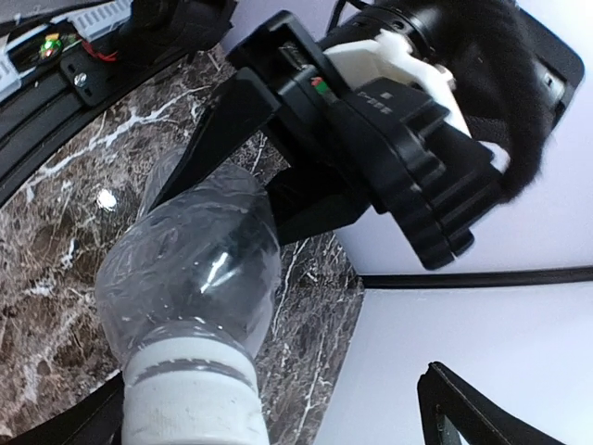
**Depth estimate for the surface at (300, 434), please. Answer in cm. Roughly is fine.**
The distance from the camera to the surface at (300, 434) is 55cm.

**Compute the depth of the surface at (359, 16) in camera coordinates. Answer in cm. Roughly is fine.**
The surface at (359, 16) has a depth from the camera of 13cm.

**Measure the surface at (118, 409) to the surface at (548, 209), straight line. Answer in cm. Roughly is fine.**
Measured point to point, the surface at (118, 409) and the surface at (548, 209) are 70cm apart.

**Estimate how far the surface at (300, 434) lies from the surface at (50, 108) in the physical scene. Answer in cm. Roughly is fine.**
The 3D distance between the surface at (50, 108) and the surface at (300, 434) comes to 68cm.

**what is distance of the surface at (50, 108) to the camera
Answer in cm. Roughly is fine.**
From the lens, the surface at (50, 108) is about 25cm away.

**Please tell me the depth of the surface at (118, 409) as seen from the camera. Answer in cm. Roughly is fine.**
The camera is separated from the surface at (118, 409) by 7cm.

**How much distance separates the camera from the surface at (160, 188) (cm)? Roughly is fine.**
The distance from the camera to the surface at (160, 188) is 12cm.

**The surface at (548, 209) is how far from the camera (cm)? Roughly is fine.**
The range from the camera to the surface at (548, 209) is 48cm.

